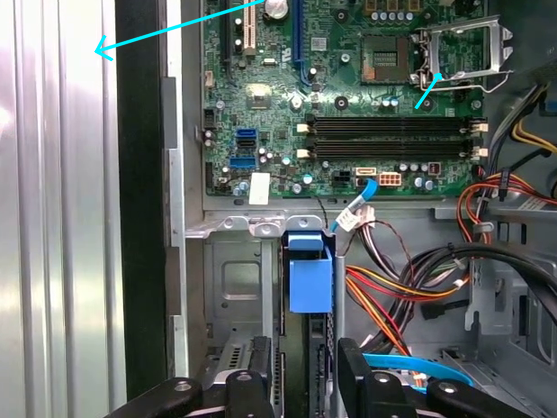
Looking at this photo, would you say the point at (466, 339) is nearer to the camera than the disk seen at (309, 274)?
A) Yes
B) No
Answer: B) No
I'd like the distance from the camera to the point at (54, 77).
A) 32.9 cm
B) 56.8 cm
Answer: A) 32.9 cm
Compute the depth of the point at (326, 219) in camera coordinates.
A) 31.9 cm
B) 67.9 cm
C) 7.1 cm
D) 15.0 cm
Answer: A) 31.9 cm
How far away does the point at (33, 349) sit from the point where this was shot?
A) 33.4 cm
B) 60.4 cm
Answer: A) 33.4 cm
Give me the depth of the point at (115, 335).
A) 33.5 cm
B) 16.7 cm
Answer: A) 33.5 cm
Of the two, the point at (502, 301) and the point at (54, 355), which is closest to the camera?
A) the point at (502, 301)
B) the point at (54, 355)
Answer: A) the point at (502, 301)
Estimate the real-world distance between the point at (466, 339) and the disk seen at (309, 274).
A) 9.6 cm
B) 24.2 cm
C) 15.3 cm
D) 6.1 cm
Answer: B) 24.2 cm
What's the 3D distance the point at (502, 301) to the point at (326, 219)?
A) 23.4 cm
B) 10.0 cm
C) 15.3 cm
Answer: C) 15.3 cm
